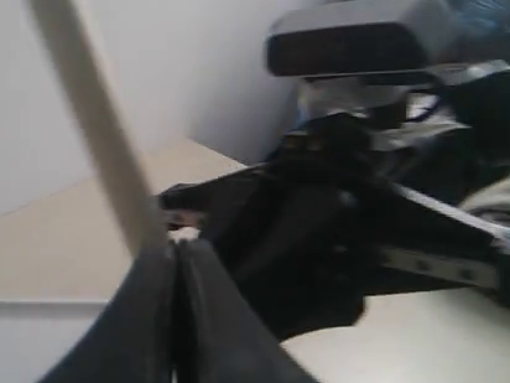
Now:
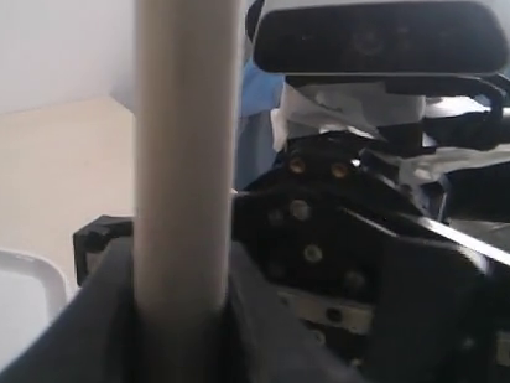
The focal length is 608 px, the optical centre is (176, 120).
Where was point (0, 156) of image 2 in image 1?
[101, 217]
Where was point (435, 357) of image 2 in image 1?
moved
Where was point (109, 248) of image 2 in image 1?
on the gripper
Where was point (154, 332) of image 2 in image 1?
moved
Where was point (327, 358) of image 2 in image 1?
on the gripper
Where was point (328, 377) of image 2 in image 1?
on the gripper
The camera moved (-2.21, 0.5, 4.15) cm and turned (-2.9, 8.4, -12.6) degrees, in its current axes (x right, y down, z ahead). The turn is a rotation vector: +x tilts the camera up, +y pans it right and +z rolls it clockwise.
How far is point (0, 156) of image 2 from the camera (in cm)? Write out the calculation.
In image 1: (101, 217)
Lens distortion: small
Corrected for the turn = (101, 217) rotated by (2.9, -8.4, 12.6) degrees = (-7, 159)
Shift in x = -7 - 0 = -7 px, too small to triangulate
Depth by eye ≈ 69.9 cm
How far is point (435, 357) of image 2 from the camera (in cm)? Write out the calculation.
In image 1: it moved, so can't triangulate
Depth by eye ≈ 14.9 cm
